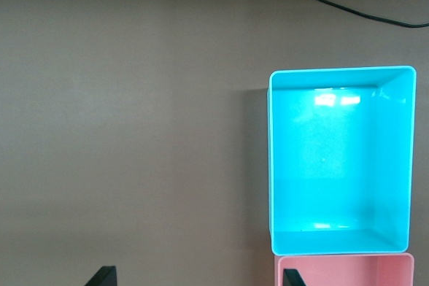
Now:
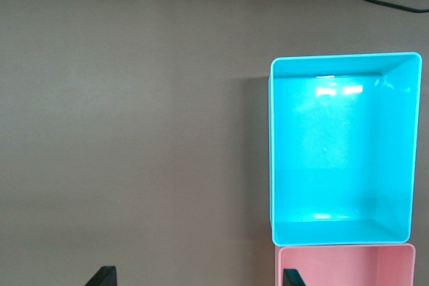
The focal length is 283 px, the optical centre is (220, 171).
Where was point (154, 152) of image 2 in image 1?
[155, 162]
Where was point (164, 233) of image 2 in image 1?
[164, 242]
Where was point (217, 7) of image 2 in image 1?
[217, 22]
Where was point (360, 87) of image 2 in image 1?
[358, 98]
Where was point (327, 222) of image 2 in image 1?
[327, 232]
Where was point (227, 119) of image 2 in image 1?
[227, 130]
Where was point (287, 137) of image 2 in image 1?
[285, 147]
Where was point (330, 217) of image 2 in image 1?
[329, 226]
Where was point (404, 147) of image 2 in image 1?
[401, 157]
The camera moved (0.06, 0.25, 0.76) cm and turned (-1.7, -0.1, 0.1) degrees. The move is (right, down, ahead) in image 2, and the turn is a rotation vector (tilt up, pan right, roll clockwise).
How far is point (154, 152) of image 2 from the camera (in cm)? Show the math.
In image 1: (155, 162)
Lens distortion: small
Without the rotation = (155, 162) rotated by (1.7, 0.1, -0.1) degrees = (155, 154)
Parallax in y = 154 - 152 = 2 px, too small to triangulate
Estimated depth ≈ 58.0 cm
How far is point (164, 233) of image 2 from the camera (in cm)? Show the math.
In image 1: (164, 242)
Lens distortion: small
Without the rotation = (164, 242) rotated by (1.7, 0.1, -0.1) degrees = (165, 233)
Parallax in x = 165 - 164 = 1 px, too small to triangulate
Estimated depth ≈ 60.3 cm
